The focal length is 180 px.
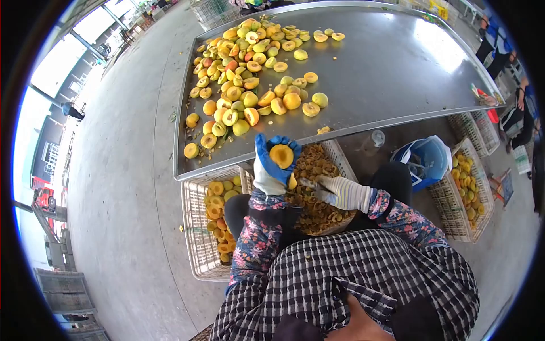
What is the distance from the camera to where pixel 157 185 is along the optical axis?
1.264 m

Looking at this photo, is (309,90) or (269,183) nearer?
(269,183)

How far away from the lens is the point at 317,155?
937 mm

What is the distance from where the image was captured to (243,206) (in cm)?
45.6

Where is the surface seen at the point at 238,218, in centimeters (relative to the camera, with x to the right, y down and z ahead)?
(-11.0, 12.0, 45.1)

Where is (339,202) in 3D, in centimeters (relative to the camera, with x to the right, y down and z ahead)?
(13.6, 6.4, 38.0)

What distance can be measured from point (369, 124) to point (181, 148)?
2.416ft

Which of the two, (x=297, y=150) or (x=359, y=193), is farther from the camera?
(x=297, y=150)

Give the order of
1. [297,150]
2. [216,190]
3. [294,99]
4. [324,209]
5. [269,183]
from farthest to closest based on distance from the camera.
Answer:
[216,190]
[324,209]
[294,99]
[297,150]
[269,183]

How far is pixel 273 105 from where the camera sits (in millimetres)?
587

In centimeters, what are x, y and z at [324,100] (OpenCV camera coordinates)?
(16.1, -26.4, 58.1)

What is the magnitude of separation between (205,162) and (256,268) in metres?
0.468

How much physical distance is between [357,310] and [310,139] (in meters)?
0.463

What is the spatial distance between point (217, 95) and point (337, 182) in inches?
26.64

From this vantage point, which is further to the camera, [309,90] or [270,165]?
[309,90]

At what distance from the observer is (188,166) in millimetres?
670

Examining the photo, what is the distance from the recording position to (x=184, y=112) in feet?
2.400

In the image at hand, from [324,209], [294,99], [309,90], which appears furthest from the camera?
[324,209]

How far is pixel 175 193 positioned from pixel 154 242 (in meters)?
0.491

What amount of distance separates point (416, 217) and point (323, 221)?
18.08 inches

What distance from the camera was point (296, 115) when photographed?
0.627 meters

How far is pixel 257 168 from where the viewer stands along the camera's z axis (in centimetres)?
38.6

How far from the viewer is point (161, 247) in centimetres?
109.2
